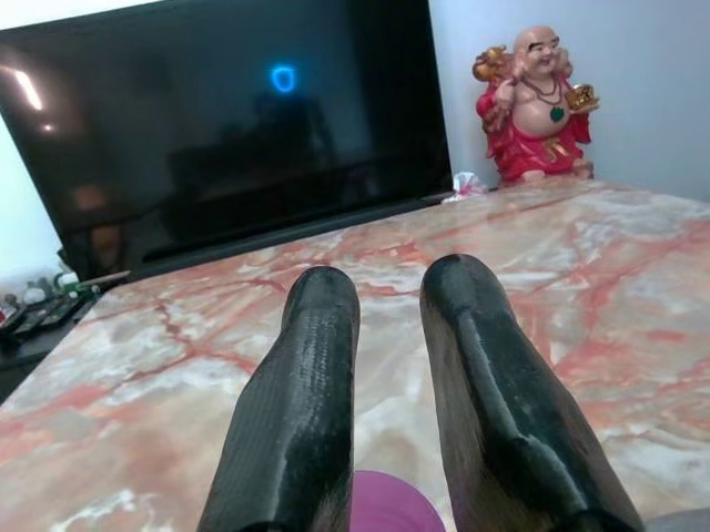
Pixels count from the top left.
[request] Can you tell how much farther the camera is from point (x=595, y=99) than from point (x=541, y=327)? Tell me briefly.
[reply] 30.4 inches, approximately.
[request] How far away from the viewer does point (x=79, y=299) sit? Tell me briefly.
[reply] Maybe 47.1 inches.
[request] Figure out whether point (x=184, y=423) or point (x=454, y=213) is nearer the camera. Answer in a sentence.
[reply] That's point (x=184, y=423).
[request] What's the camera depth reading for point (x=513, y=153)? Tell me briefly.
[reply] Looks like 47.6 inches.
